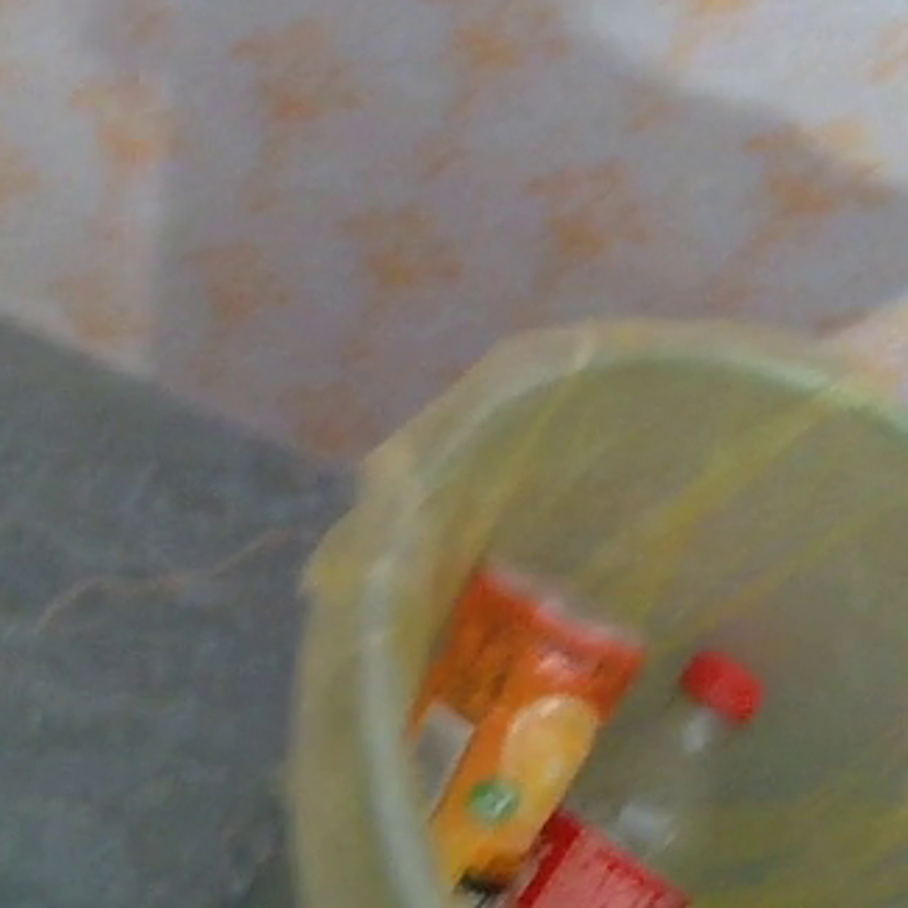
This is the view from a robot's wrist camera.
If a divider were set up midway between the red-capped bottle at (717, 692) and the orange-labelled bottle at (497, 764), which compartment would the orange-labelled bottle at (497, 764) end up in, from the camera's view: right or left?
left
Does nudging the orange-labelled bottle at (497, 764) on its left side, as the camera sees it, move it closer or farther, relative to the red-capped bottle at (717, 692)?
closer
